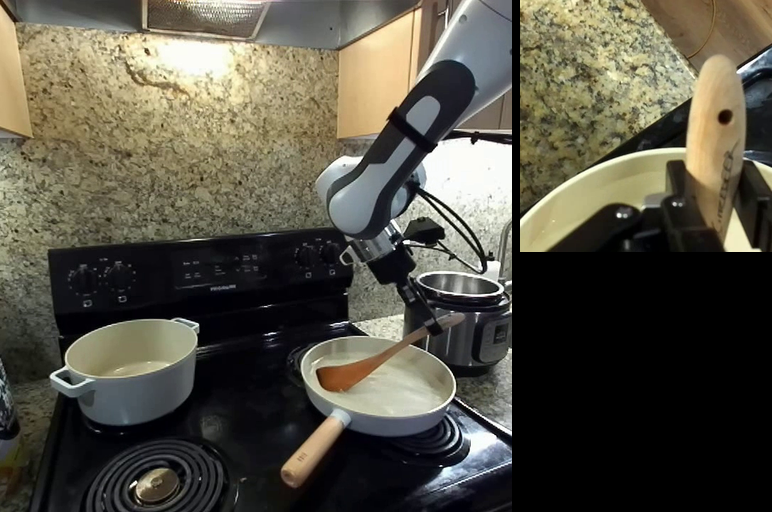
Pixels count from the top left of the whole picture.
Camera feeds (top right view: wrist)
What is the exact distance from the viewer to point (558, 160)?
1.263 ft

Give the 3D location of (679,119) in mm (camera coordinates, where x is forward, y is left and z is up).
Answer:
(337, -29, 6)

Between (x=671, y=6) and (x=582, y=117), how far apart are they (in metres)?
1.131

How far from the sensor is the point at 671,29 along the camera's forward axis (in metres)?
1.408

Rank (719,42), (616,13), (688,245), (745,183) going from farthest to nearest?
(719,42) → (616,13) → (745,183) → (688,245)

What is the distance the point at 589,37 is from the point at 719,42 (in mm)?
1045

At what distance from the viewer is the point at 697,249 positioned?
0.306ft

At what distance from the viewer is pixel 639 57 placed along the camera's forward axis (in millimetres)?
422

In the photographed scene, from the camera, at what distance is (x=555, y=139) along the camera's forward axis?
39.1cm

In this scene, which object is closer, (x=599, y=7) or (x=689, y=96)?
(x=689, y=96)

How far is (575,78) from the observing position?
412mm

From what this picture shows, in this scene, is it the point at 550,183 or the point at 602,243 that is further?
the point at 550,183

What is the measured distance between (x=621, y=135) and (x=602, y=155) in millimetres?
28

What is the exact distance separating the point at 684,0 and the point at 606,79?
1.125 metres

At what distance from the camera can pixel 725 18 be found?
142.9 centimetres

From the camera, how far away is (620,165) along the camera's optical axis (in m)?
0.264

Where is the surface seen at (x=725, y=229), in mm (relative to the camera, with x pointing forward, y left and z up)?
(159, -33, -44)
